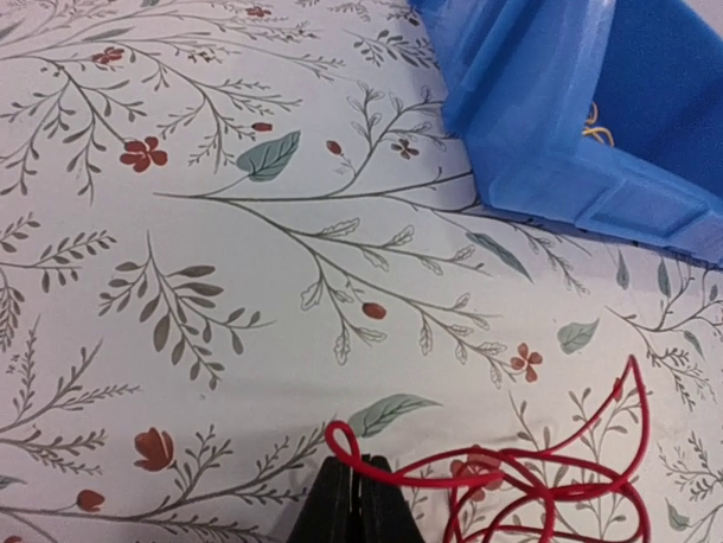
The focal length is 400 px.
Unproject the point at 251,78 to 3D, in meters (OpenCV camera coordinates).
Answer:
(-0.050, -0.089, 0.168)

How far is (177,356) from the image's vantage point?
0.11 metres

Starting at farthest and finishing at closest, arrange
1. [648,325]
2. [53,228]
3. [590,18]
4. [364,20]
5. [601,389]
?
[364,20], [648,325], [601,389], [53,228], [590,18]

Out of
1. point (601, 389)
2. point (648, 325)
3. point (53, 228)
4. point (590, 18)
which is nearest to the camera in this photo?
point (590, 18)

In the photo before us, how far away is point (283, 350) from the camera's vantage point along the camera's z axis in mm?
117

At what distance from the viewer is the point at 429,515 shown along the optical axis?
106 mm

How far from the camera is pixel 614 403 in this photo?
0.14 m

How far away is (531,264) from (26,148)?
21.7 cm

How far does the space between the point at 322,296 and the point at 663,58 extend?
25.1 cm

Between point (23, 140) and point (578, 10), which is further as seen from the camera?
point (23, 140)

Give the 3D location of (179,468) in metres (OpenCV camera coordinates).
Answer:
(-0.049, 0.054, 0.093)

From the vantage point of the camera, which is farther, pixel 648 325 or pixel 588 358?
pixel 648 325

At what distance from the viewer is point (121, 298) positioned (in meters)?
0.11

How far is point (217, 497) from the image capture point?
93 millimetres

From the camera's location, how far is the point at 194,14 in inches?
7.19

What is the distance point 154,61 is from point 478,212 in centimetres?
16.7

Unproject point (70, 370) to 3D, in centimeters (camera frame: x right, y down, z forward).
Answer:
(-8.4, 2.9, 9.4)

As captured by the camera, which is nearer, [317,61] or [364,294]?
[364,294]

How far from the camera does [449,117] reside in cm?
17.4

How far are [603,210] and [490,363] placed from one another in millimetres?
76

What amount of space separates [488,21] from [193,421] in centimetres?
18.0

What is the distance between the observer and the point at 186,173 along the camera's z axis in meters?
0.14

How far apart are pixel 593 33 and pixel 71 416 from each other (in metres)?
0.18
